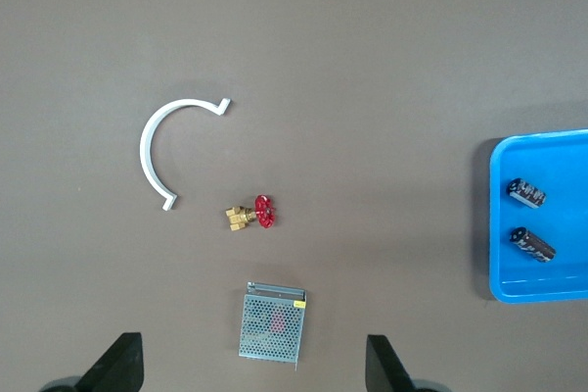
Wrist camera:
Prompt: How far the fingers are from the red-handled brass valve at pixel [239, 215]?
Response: 17.4 in

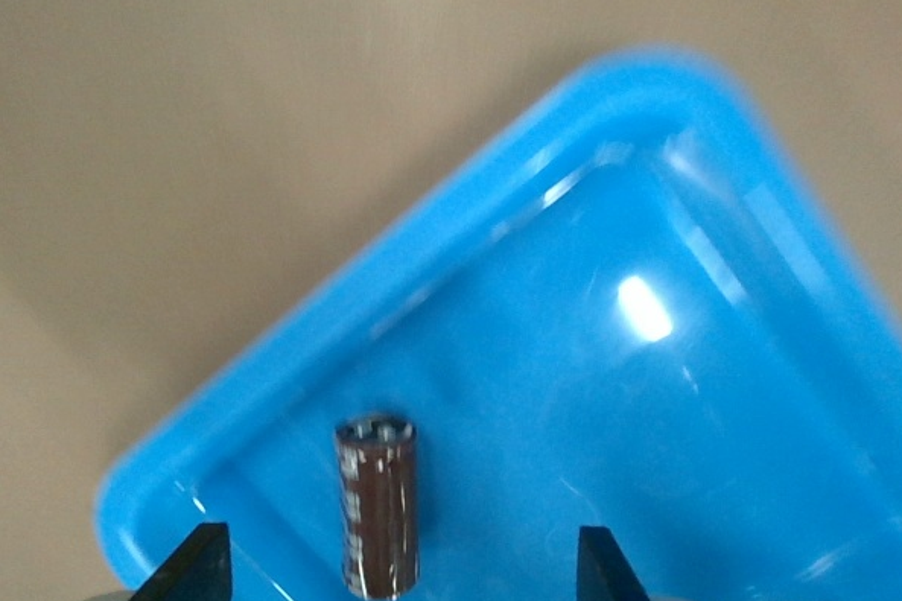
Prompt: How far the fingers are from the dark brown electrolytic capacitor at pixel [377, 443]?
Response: 1.8 in

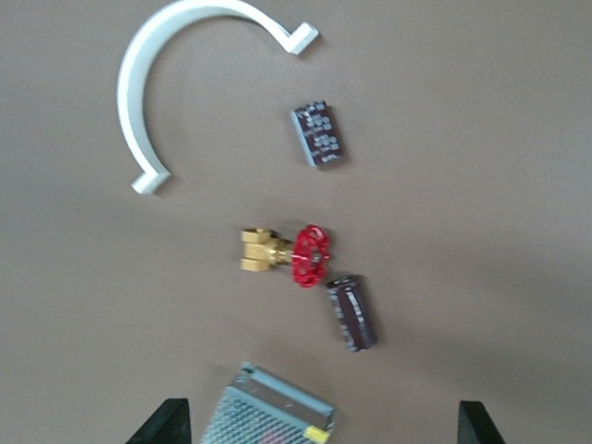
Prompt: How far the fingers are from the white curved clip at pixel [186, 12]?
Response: 13.4 in

